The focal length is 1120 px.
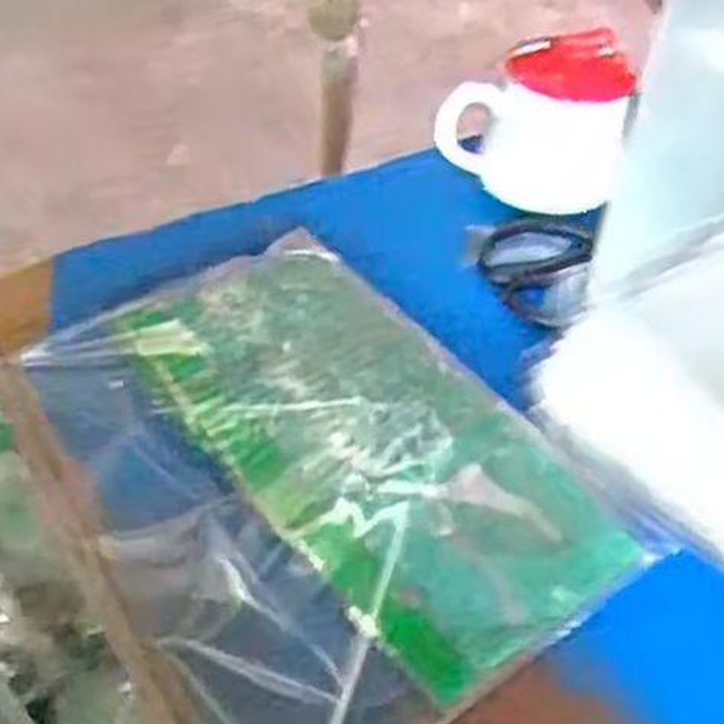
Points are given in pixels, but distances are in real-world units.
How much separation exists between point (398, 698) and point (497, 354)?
0.790ft

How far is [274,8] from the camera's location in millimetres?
2153

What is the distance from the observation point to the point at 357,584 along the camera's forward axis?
515 mm

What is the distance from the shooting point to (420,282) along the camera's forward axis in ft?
2.33

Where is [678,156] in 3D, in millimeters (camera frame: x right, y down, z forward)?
(200, -131, 721)

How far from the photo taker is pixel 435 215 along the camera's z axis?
28.49 inches

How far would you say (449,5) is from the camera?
2138 mm

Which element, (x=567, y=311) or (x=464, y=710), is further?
(x=567, y=311)

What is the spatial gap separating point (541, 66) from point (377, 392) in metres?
0.26

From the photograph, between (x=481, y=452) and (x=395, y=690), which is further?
(x=481, y=452)

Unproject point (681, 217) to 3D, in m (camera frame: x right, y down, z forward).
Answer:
(0.209, -0.095, 0.747)

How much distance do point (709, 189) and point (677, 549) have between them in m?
0.29

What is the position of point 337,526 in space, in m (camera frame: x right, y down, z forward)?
(-0.012, 0.077, 0.529)

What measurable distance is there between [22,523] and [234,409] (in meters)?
0.83

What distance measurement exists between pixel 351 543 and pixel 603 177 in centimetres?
33.5

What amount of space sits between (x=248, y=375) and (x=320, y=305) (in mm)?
66

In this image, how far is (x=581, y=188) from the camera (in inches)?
29.26

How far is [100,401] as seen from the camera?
0.60 metres

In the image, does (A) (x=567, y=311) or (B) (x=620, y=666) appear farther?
(A) (x=567, y=311)

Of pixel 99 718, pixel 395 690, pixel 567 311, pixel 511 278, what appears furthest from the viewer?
pixel 99 718

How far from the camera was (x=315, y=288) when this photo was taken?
2.132 ft

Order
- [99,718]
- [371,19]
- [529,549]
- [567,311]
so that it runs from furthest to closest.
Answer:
[371,19], [99,718], [567,311], [529,549]

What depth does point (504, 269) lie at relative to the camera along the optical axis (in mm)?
703
